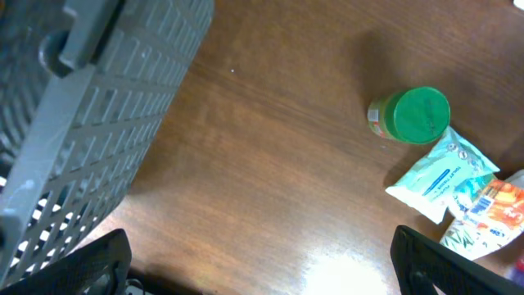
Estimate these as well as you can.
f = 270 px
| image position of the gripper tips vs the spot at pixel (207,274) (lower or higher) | higher |
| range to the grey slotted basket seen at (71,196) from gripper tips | 177 mm |
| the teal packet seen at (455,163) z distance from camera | 347 mm |
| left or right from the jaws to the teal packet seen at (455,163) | right |
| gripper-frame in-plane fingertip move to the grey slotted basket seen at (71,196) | 144 mm to the left and 48 mm down |
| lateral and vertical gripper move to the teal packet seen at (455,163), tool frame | 254 mm to the right and 99 mm down |
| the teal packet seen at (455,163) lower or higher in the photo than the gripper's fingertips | higher |
